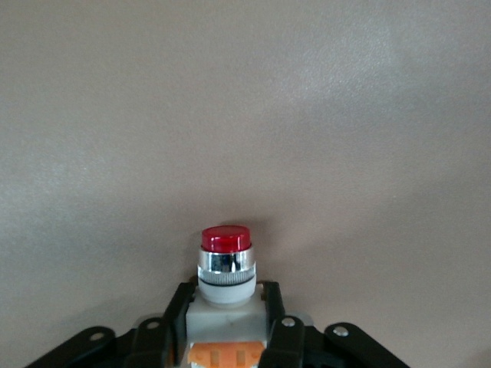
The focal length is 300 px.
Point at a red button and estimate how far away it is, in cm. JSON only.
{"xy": [225, 238], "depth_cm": 13.6}
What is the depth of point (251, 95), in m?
0.146
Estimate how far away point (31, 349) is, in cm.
15.8
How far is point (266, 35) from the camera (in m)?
0.143
